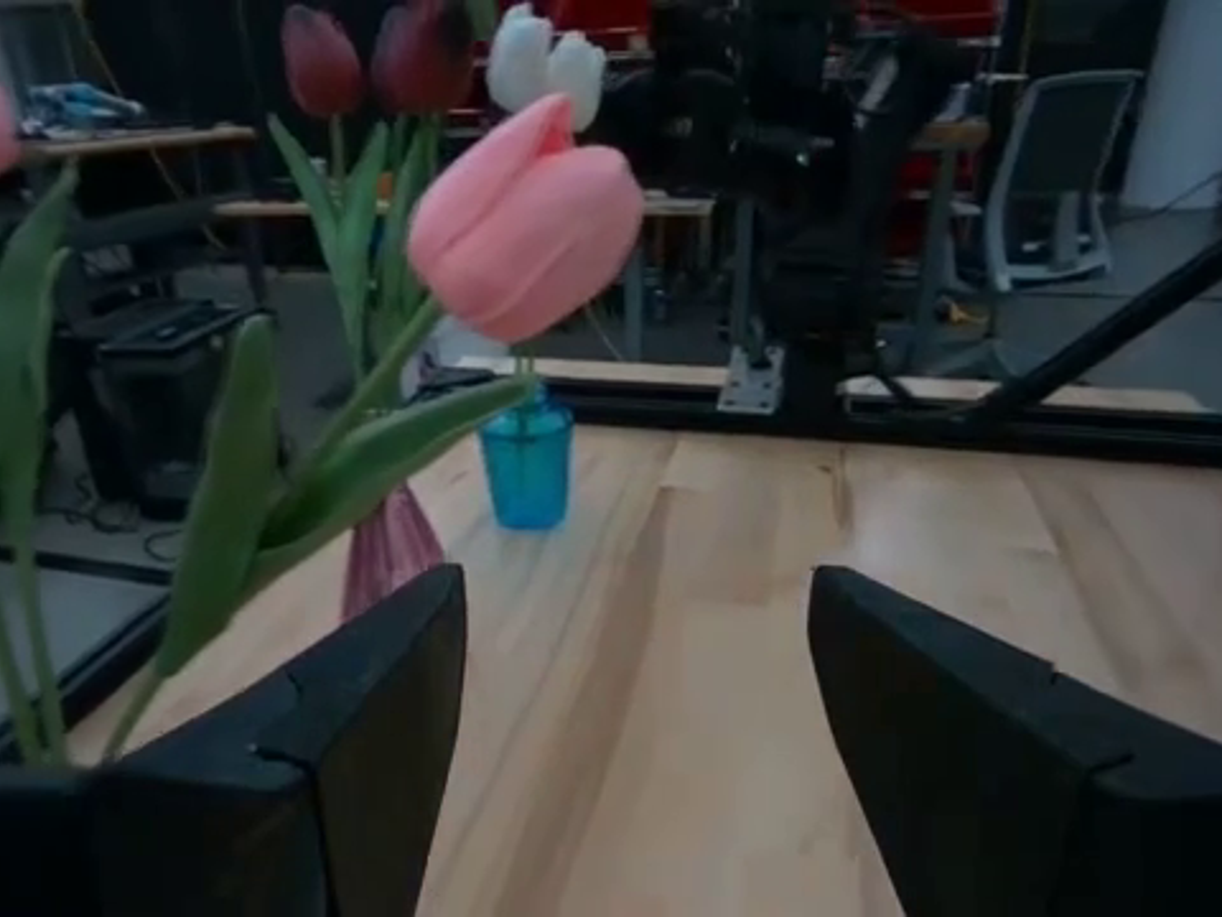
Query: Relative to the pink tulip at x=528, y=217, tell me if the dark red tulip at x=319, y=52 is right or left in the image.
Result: Left
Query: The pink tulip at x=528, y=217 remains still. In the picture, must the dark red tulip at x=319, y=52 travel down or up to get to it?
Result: Down
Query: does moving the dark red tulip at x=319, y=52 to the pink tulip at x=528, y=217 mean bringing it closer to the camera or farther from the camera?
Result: Closer
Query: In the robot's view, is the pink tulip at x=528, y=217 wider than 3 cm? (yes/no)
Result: Yes
